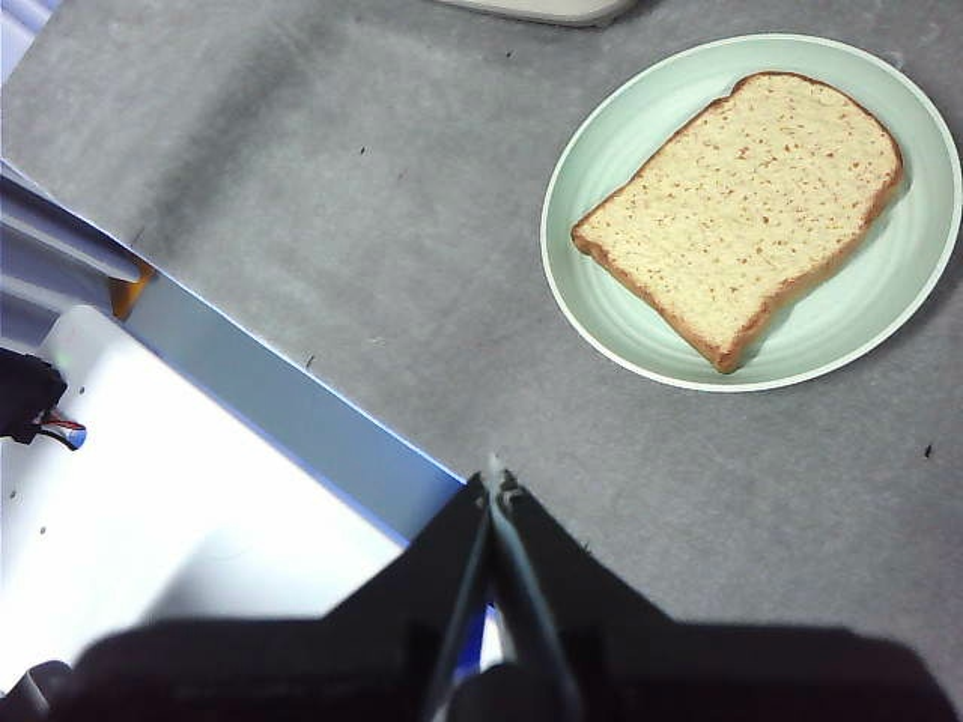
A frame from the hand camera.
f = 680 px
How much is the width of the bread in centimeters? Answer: ~14.1 cm
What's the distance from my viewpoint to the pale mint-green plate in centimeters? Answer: ~32.2 cm
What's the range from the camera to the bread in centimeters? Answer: ~34.2 cm
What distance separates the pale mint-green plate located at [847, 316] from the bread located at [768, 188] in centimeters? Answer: ~7.4 cm
